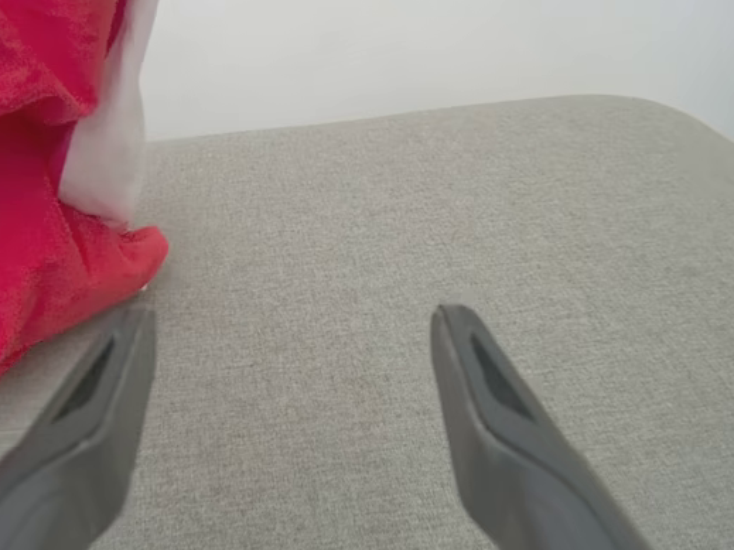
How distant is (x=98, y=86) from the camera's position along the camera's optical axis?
0.677 feet

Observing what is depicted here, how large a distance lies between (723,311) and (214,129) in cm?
45.0

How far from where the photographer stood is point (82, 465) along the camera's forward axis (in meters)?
0.079

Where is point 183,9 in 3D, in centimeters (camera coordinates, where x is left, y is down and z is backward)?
(15.2, -22.0, -55.6)

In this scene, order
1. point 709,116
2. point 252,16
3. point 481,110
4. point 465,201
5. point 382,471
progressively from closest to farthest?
point 382,471
point 465,201
point 481,110
point 252,16
point 709,116

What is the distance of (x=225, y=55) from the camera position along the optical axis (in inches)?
23.09

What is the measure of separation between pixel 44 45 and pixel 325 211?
0.194 meters

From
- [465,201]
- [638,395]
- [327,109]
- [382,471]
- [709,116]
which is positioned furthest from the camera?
[709,116]

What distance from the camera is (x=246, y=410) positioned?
25.8cm

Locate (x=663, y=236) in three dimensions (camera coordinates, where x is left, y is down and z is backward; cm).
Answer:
(-14.8, -1.9, -36.0)

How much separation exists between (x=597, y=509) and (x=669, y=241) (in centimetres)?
31.5

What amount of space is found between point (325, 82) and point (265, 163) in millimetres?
227

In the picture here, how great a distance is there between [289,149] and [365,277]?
0.152 metres

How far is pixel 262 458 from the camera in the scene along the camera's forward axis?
24.3 cm

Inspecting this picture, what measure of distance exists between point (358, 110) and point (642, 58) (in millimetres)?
275

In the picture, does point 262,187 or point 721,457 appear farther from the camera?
point 262,187

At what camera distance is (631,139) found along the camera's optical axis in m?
0.461

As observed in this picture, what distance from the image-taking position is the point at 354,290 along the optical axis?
313 mm

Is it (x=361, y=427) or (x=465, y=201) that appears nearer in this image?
(x=361, y=427)

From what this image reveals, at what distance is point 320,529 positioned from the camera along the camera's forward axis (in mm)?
225

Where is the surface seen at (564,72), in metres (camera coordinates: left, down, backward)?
(-0.185, -0.190, -0.661)

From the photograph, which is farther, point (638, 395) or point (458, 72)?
point (458, 72)

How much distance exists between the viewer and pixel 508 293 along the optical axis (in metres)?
0.316
